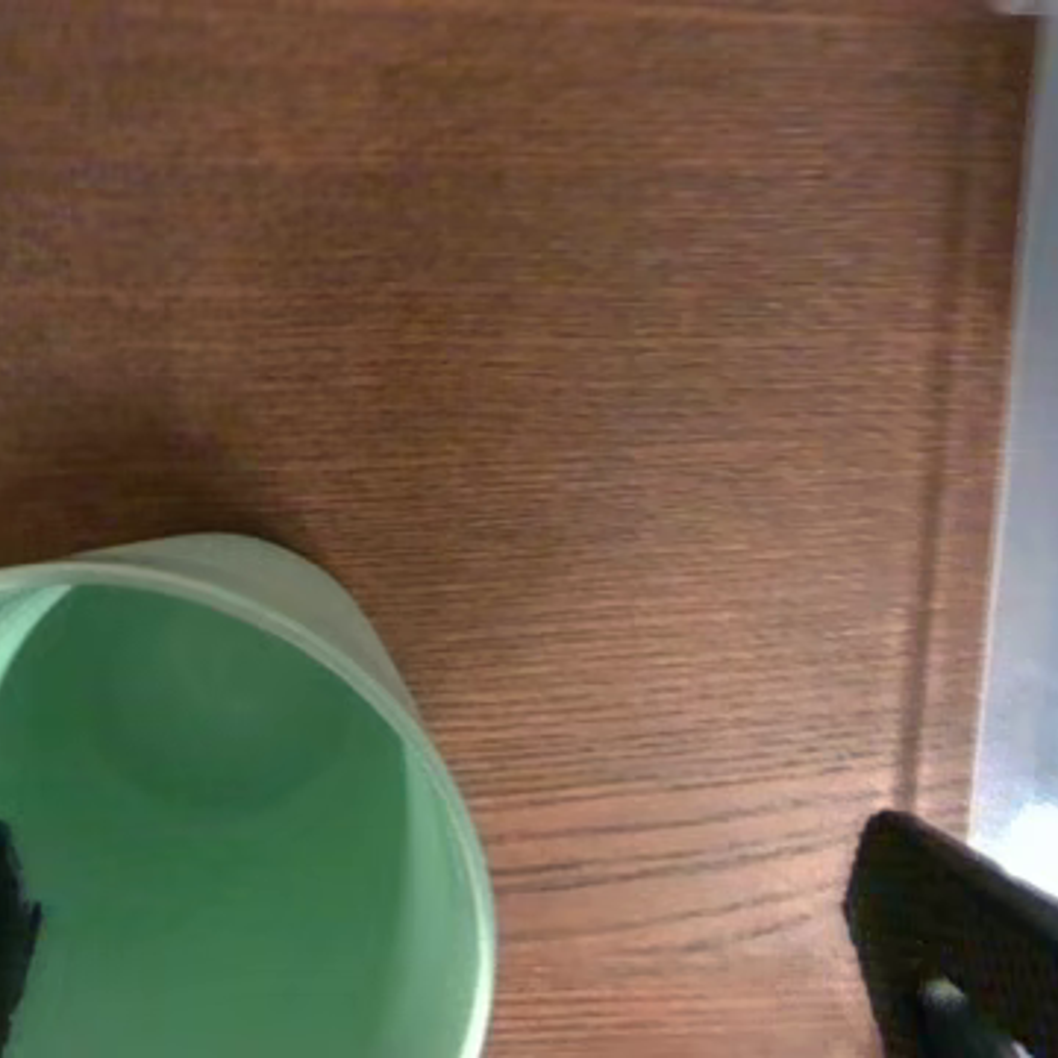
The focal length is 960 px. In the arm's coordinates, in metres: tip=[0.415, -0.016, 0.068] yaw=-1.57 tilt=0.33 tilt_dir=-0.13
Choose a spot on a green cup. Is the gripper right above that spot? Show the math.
Green cup: pixel (136, 700)
Where the gripper would land: (440, 870)
Error right in the image ≈ -0.051 m
Error up in the image ≈ -0.006 m, ignoring height (the point only appears above the landing spot because of the viewpoint)
Image right, in the arm's axes = (cos(yaw), sin(yaw)) = (cos(-1.57), sin(-1.57)) = (0.001, -1.000)
Image up, in the arm's axes = (-sin(yaw), cos(yaw)) = (1.000, 0.001)
Move = error right × image right + error up × image up = -0.051 × (0.001, -1.000) + (-0.006) × (1.000, 0.001) = (-0.006, 0.051) m
Goal = tip + move = (0.415, -0.016) + (-0.006, 0.051) = (0.409, 0.035) m
Distance to move = √((-0.006)² + 0.051²) = 0.051 m
Lined up (within 0.02 m)? 0.051 ≥ 0.02, so no
